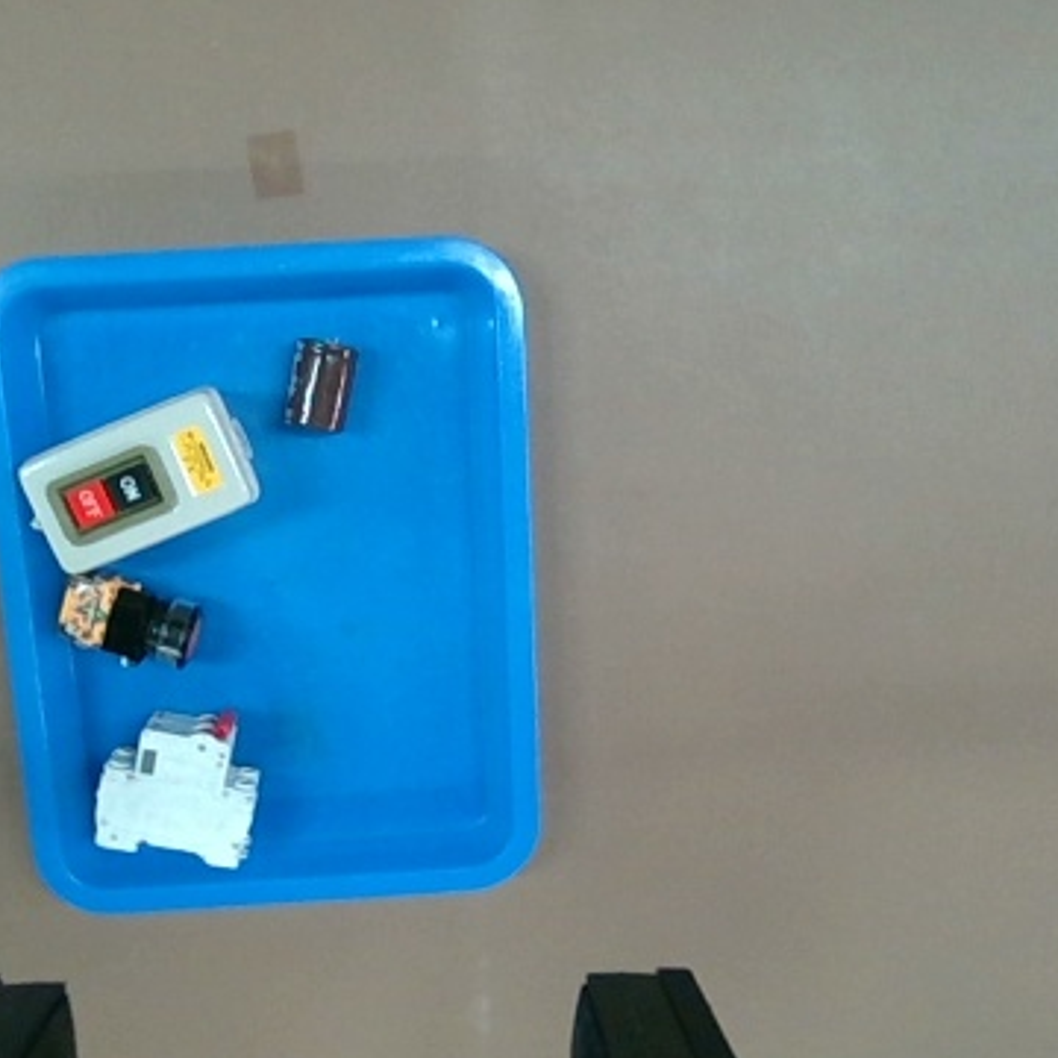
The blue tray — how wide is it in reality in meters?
0.263 metres
